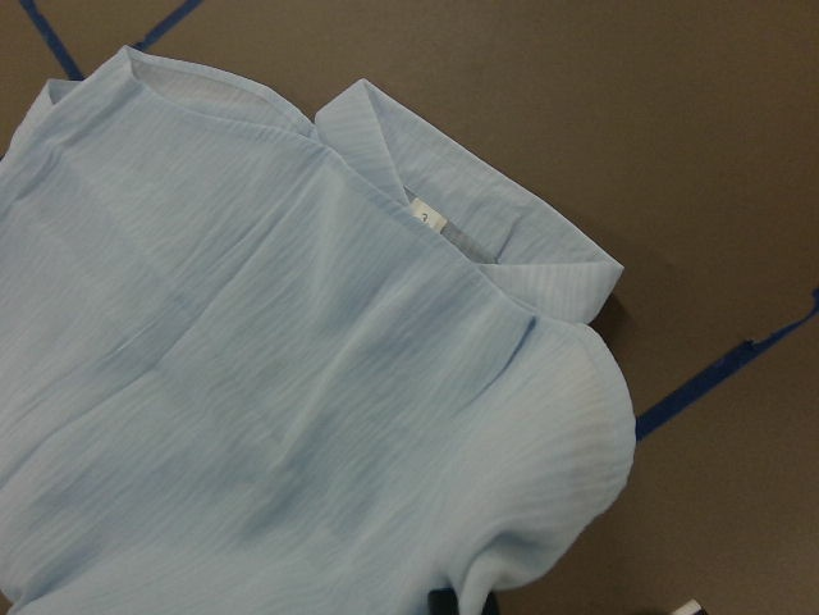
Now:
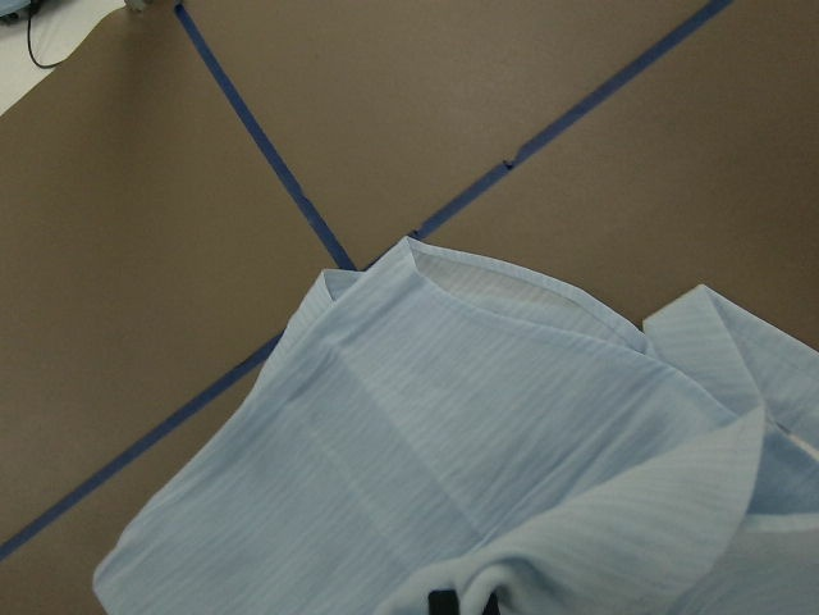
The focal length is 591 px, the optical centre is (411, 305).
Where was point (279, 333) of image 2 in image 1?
[14, 141]
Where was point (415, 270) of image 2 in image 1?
[132, 77]
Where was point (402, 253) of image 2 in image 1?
[121, 61]
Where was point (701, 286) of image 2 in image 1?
[362, 80]
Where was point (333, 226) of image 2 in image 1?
[65, 40]
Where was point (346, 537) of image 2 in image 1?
[70, 309]
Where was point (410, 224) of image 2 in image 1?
[134, 37]
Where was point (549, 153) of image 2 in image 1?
out of view
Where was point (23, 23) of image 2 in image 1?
out of view
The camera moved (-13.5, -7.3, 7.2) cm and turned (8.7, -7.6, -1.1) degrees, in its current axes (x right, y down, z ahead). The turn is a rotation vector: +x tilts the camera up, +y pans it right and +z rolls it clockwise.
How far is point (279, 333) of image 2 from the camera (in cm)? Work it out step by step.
In image 1: (14, 141)
Lens distortion: small
Corrected for the turn = (14, 141) rotated by (-8.7, 7.6, 1.1) degrees = (130, 237)
Disparity in x = 130 - 279 = -149 px
Pixels from centre = 130 - 411 = -281 px
Depth = (focal length × move right - pixels from centre × move ahead) / disparity = (591 × (-13.5) - (-281) × 7.2) / (-149) = (-7978.5 - (-2023.2)) / (-149) = -5955.3 / (-149) = 40.0 cm
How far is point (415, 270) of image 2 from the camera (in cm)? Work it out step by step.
In image 1: (132, 77)
Lens distortion: small
Corrected for the turn = (132, 77) rotated by (-8.7, 7.6, 1.1) degrees = (236, 180)
Disparity in x = 236 - 415 = -179 px
Pixels from centre = 236 - 411 = -175 px
Depth = (focal length × move right - pixels from centre × move ahead) / disparity = (591 × (-13.5) - (-175) × 7.2) / (-179) = (-7978.5 - (-1260)) / (-179) = -6718.5 / (-179) = 37.5 cm
